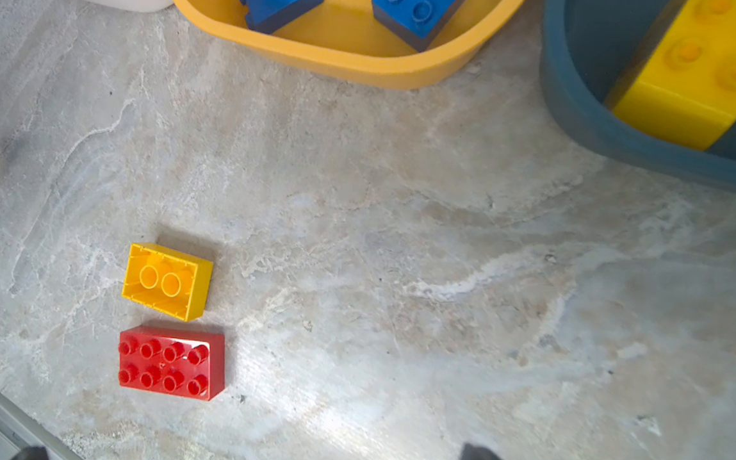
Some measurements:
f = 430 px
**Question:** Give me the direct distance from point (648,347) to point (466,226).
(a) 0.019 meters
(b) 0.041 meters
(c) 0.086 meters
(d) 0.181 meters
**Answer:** (c) 0.086 meters

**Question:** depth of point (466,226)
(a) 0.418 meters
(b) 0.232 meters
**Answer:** (b) 0.232 meters

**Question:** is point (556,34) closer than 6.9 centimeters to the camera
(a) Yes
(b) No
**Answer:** (b) No

